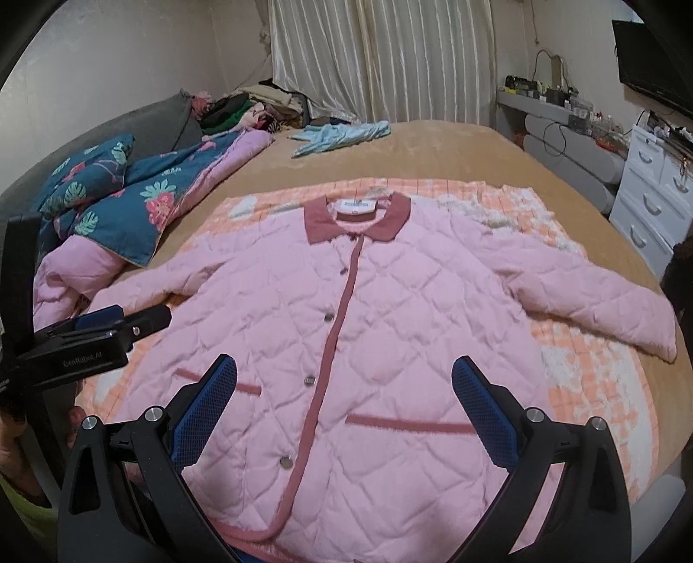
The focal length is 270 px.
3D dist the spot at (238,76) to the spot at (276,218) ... 272.0 cm
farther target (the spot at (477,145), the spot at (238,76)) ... The spot at (238,76)
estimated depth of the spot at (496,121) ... 206.7 cm
